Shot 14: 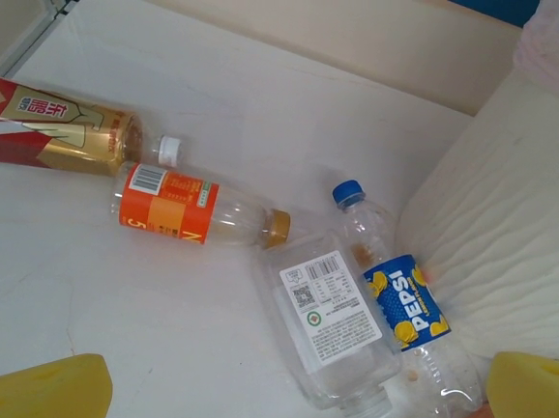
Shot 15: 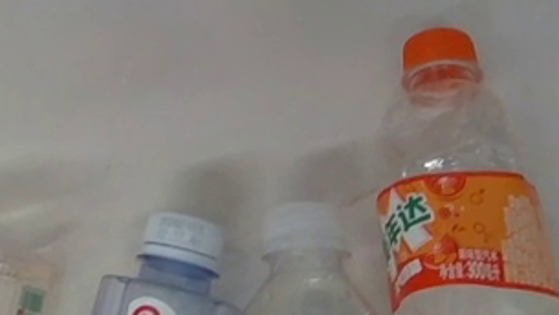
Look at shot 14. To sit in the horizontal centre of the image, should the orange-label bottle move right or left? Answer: right
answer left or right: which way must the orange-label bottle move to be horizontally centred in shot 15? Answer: left
